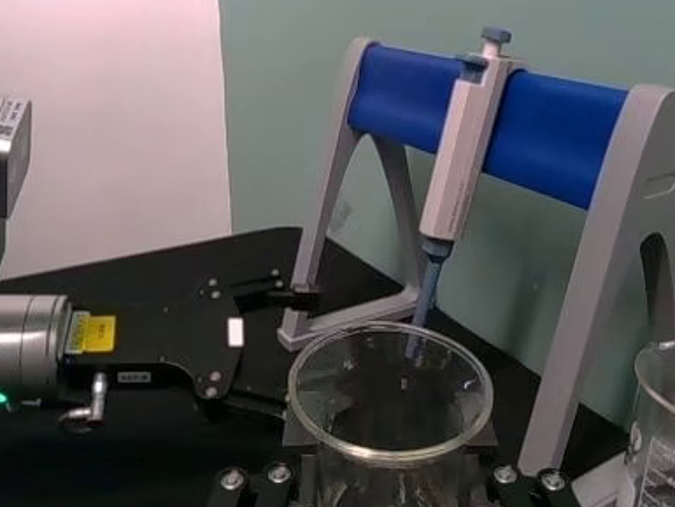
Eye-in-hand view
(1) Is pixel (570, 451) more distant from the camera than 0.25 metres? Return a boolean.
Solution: True
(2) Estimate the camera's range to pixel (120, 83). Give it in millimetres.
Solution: Looks like 1043 millimetres.
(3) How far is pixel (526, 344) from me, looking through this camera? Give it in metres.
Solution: Somewhere near 0.605 metres.
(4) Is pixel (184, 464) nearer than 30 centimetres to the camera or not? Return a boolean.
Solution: False
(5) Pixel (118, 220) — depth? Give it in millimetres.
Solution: Around 1130 millimetres.
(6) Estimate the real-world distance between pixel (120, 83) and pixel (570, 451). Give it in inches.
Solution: Just about 33.0 inches.
